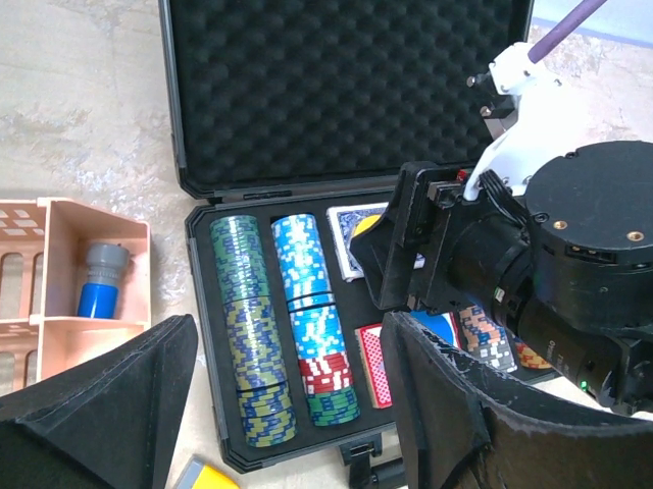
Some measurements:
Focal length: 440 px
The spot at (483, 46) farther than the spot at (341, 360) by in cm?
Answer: approx. 9.1 cm
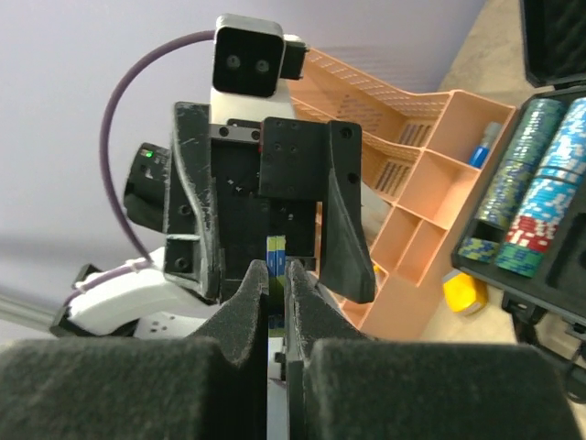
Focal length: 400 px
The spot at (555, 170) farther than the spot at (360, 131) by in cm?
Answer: approx. 11.0 cm
